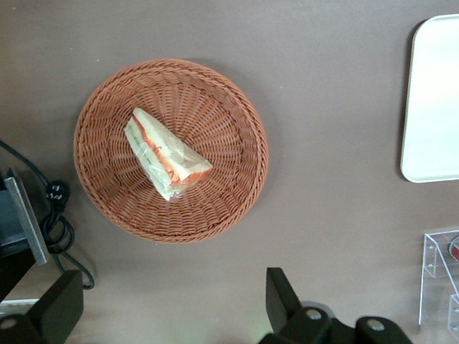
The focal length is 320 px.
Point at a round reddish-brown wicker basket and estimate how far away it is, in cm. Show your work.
Position in the image: (226, 196)
Endpoints: (74, 151), (268, 151)
Size in pixels = 268 - 74 = 194 px
Actual size ~ 29.1 cm
Distance = focal length * actual size / size in pixels = 320 * 29.1 / 194 = 48.0 cm
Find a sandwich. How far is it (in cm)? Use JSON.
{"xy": [165, 155], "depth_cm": 46.0}
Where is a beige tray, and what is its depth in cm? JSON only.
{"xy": [448, 98], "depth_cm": 50.4}
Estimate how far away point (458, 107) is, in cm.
50.9
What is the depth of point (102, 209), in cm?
49.3
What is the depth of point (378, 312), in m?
0.62
